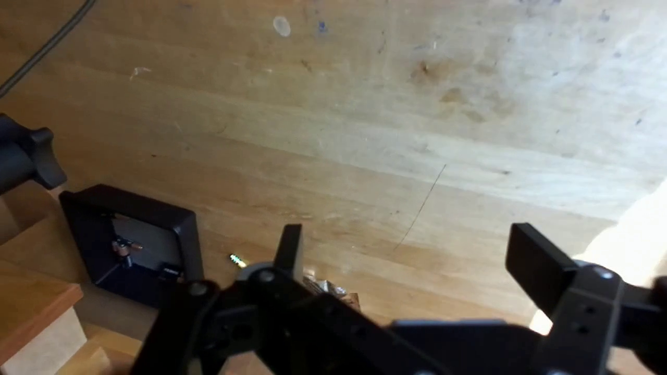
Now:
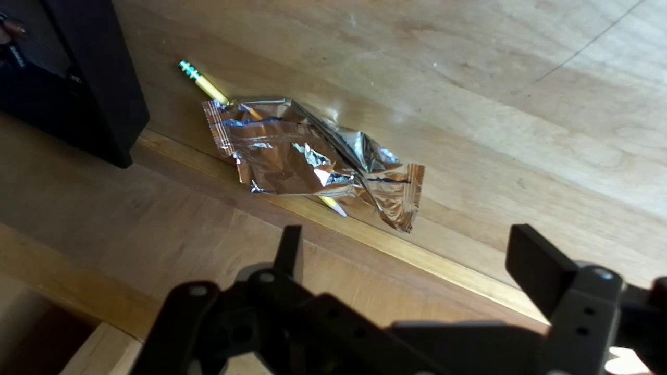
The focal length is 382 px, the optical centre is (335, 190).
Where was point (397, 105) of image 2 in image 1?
[342, 265]
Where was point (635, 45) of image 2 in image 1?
[420, 234]
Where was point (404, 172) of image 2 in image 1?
[349, 298]
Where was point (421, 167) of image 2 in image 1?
[356, 294]
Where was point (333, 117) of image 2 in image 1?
[312, 274]
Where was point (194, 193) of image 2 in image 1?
hidden
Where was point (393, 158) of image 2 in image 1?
[343, 291]
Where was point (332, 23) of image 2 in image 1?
[306, 233]
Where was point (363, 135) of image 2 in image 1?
[328, 282]
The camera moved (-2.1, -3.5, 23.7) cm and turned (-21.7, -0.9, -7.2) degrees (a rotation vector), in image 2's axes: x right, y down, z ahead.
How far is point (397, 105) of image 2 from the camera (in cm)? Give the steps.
Match in image 1: (342, 265)
Lens distortion: small
With the camera's turn undone = (342, 265) rotated by (21.7, 0.9, 7.2) degrees = (348, 120)
Parallax in x = 348 − 397 = -49 px
Pixels from centre = 348 − 335 = 13 px
Depth = (focal length × move right − pixels from centre × move ahead) ÷ parallax = (382 × (-2.1) − 13 × 23.7) ÷ (-49) = (-802.2 − 308.1) ÷ (-49) = -1110.3 ÷ (-49) = 22.7 cm
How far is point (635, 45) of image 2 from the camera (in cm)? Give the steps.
Match in image 1: (420, 234)
Lens distortion: small
With the camera's turn undone = (420, 234) rotated by (21.7, 0.9, 7.2) degrees = (431, 98)
Parallax in x = 431 − 635 = -204 px
Pixels from centre = 431 − 335 = 96 px
Depth = (focal length × move right − pixels from centre × move ahead) ÷ parallax = (382 × (-2.1) − 96 × 23.7) ÷ (-204) = (-802.2 − 2275.2) ÷ (-204) = -3077.4 ÷ (-204) = 15.1 cm
